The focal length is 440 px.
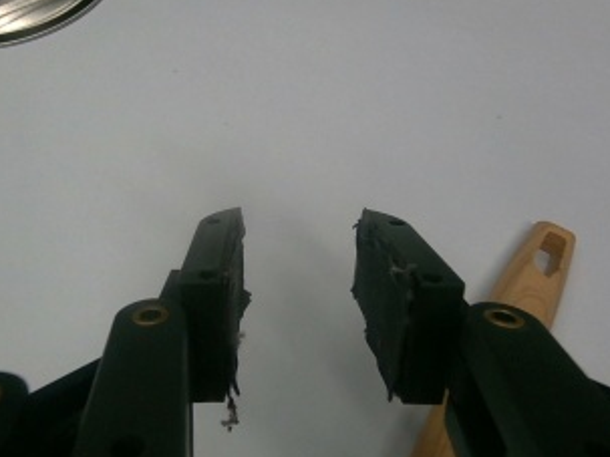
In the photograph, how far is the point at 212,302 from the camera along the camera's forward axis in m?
0.075

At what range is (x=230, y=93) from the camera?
0.766ft

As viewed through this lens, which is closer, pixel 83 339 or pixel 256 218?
pixel 83 339

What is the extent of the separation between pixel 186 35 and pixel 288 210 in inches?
5.35

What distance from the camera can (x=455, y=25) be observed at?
10.59 inches

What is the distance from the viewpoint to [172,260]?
0.604 feet

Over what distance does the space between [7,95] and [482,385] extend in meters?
0.266

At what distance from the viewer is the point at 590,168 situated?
22.2 cm

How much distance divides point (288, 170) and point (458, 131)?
88 millimetres

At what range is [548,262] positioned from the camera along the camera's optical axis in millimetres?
187

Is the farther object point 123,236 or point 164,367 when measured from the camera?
point 123,236

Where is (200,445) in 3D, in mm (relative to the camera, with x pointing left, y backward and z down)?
(37, -151, 77)

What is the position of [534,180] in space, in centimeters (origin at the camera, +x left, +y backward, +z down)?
(-10.6, -21.7, -2.3)

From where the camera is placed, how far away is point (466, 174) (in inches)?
8.52

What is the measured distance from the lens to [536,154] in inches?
8.84

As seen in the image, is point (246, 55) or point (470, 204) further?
point (246, 55)

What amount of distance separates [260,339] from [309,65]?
156mm

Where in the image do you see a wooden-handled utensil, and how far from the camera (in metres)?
[526,278], 0.174 metres
